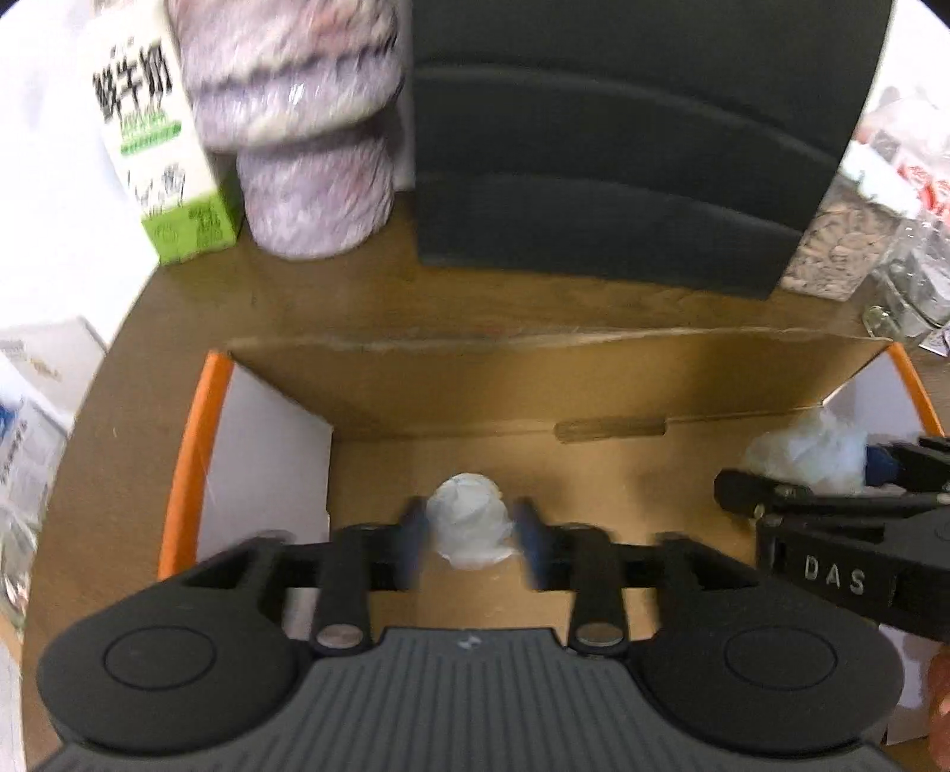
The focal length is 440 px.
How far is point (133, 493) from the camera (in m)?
0.187
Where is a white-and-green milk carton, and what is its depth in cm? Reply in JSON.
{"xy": [161, 137], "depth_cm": 20.1}
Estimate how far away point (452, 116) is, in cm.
19.5
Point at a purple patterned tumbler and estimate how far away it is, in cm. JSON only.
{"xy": [309, 131], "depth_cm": 19.2}
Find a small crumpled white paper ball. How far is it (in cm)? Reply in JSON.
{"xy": [469, 523], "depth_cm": 16.0}
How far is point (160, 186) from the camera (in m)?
0.230
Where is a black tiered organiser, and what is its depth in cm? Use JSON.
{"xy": [624, 149], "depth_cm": 20.5}
